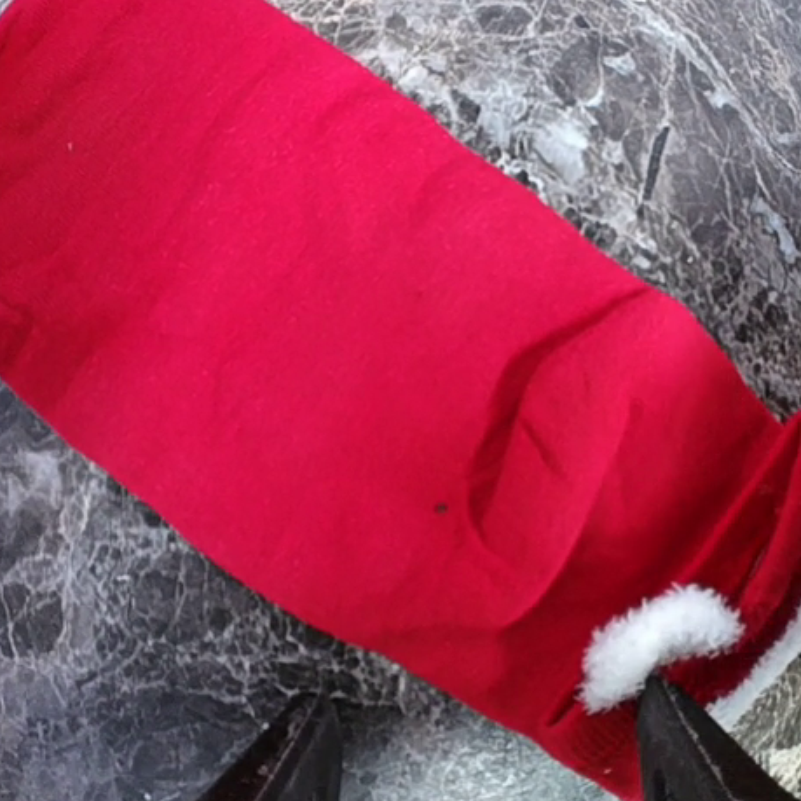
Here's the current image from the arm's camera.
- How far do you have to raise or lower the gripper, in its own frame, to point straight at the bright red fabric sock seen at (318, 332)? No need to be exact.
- Just 57mm up.
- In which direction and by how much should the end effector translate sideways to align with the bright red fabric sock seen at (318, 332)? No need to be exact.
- 26mm to the left, more or less.
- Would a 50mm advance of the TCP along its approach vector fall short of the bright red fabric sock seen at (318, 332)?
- no
